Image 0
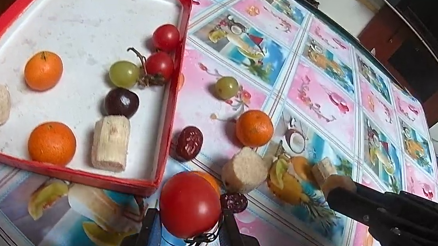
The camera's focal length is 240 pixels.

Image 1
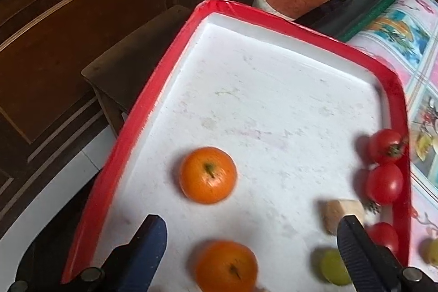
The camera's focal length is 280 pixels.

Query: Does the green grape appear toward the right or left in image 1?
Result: Right.
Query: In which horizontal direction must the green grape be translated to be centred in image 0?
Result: Right.
